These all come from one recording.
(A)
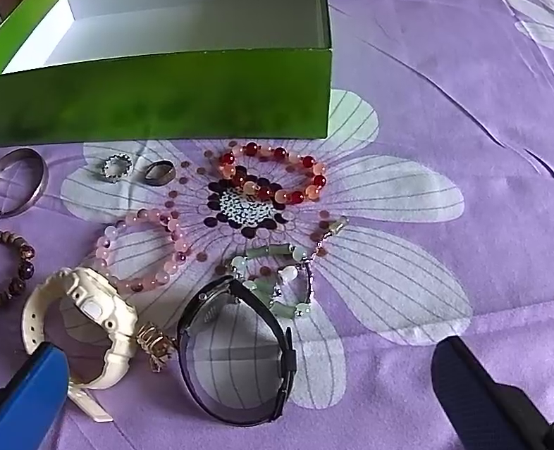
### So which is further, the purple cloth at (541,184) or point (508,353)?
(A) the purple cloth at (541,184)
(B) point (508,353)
A

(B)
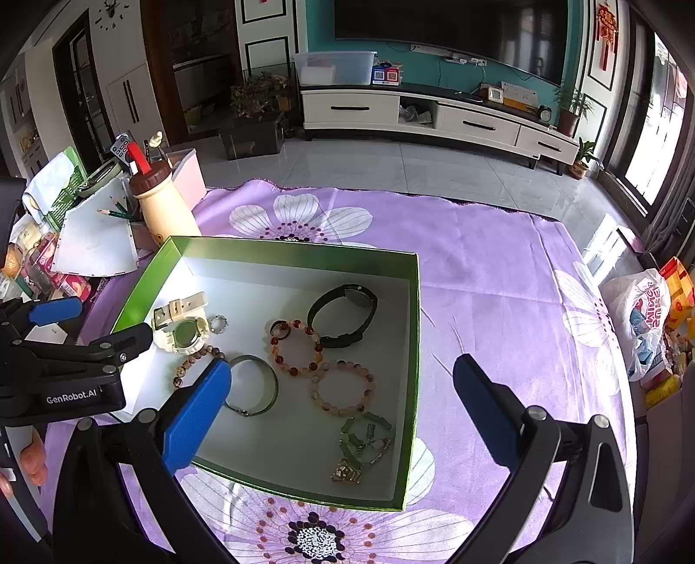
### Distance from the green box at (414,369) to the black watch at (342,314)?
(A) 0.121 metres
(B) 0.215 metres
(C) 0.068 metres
A

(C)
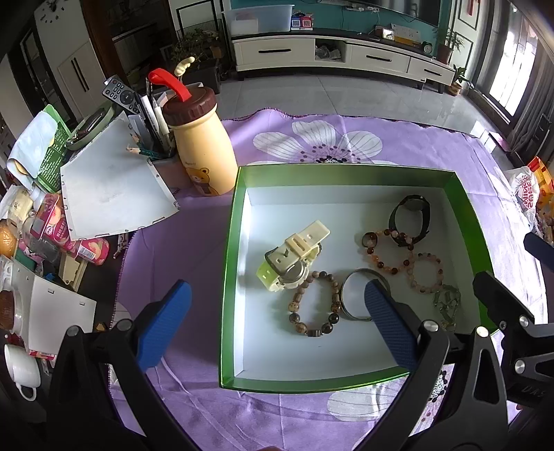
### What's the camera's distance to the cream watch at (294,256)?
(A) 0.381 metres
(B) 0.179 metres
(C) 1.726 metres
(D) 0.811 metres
B

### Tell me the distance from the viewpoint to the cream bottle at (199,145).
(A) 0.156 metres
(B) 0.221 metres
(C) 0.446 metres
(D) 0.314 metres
B

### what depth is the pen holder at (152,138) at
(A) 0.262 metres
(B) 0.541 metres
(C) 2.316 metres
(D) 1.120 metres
A

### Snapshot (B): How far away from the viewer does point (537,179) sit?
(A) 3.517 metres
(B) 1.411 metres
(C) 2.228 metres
B

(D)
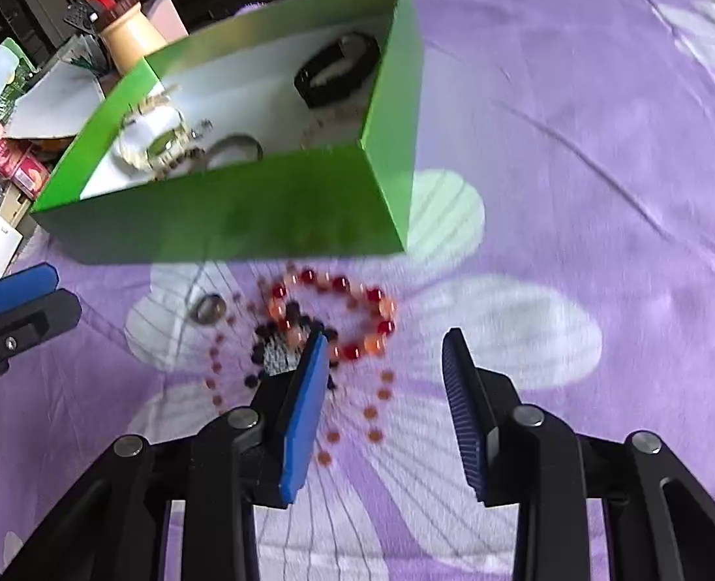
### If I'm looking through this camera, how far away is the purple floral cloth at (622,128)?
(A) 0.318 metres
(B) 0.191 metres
B

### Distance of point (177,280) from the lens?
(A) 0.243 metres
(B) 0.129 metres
A

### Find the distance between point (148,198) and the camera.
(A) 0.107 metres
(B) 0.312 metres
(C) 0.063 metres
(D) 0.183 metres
D

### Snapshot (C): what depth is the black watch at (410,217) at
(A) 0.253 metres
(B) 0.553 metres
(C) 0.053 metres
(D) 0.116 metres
A

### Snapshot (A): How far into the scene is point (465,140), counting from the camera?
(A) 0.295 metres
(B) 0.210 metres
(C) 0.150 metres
A

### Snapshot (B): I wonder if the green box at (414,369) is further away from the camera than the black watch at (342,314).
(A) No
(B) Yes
A

